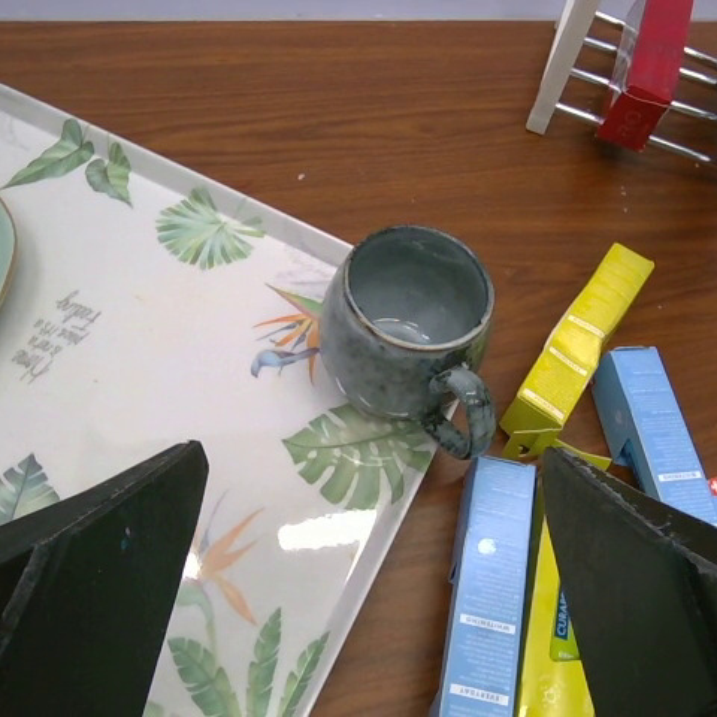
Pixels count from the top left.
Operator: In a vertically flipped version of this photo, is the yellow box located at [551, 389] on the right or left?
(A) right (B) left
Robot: A
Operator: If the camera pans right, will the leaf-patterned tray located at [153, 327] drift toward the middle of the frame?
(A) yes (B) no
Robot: B
